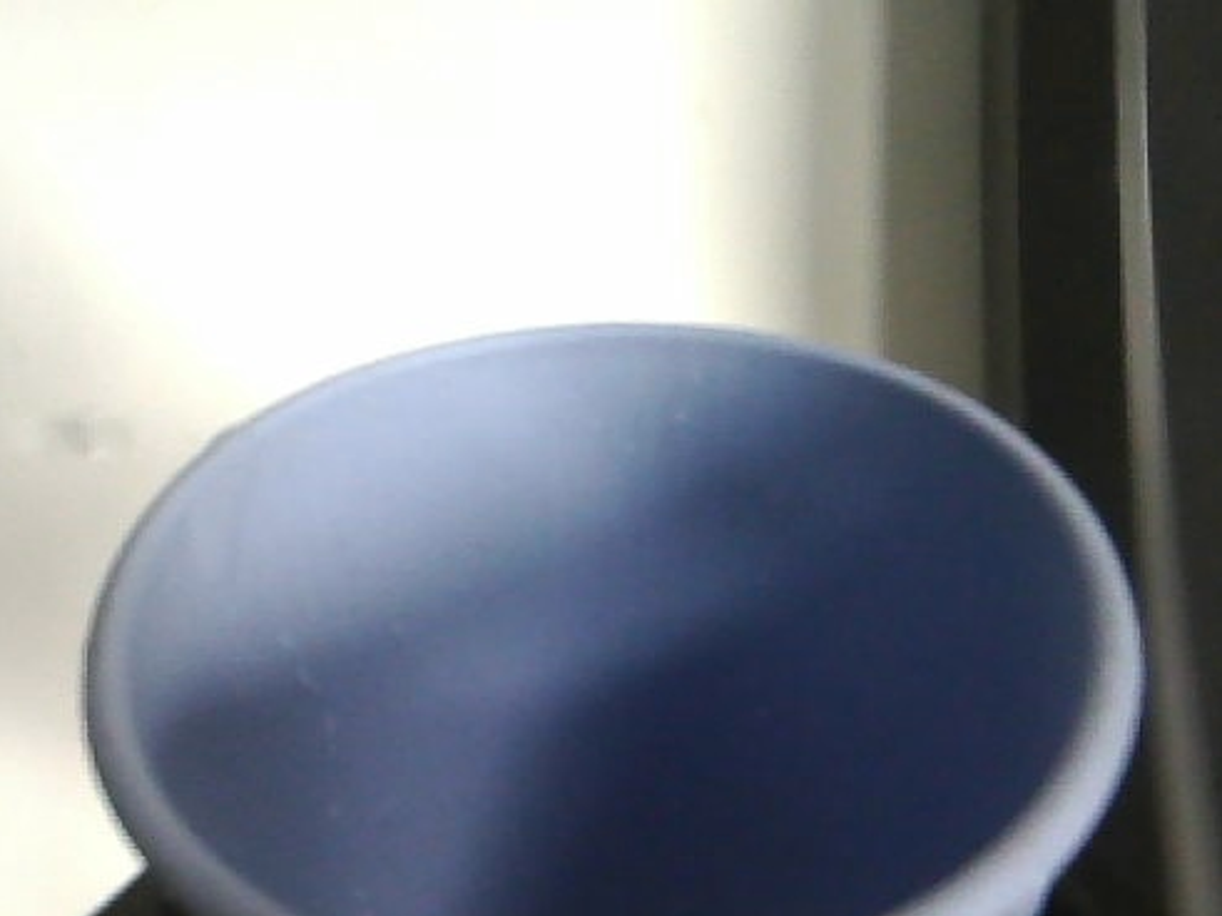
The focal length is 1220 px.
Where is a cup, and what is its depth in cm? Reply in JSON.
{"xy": [611, 720], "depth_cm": 15.5}
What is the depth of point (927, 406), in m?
0.12
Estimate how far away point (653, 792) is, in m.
0.16
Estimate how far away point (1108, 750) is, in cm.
8.8
